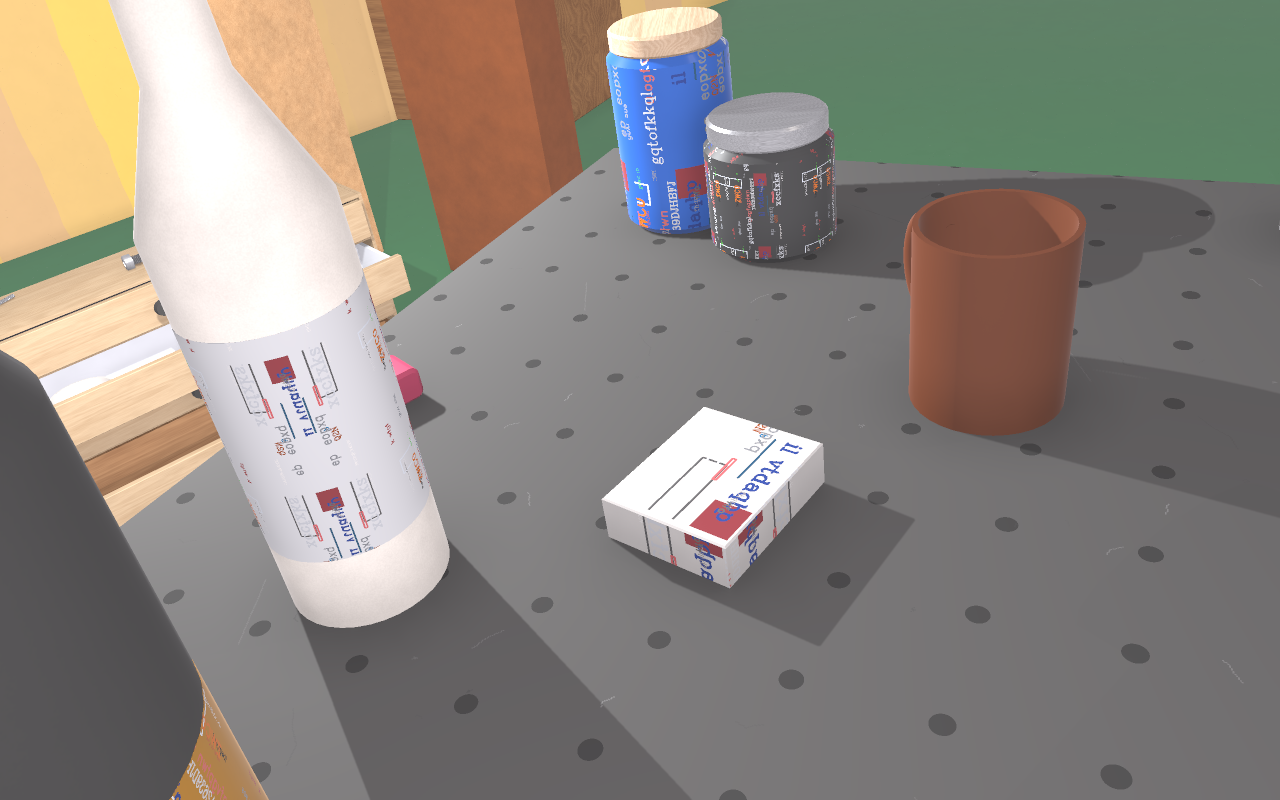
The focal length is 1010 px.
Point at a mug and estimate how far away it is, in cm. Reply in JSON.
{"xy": [992, 308], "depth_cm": 47.0}
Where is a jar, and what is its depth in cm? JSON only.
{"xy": [667, 111], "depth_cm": 70.2}
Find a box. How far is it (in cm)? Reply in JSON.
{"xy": [715, 494], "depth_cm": 46.0}
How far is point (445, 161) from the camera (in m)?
2.280
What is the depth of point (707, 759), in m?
0.373
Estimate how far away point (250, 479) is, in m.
0.416
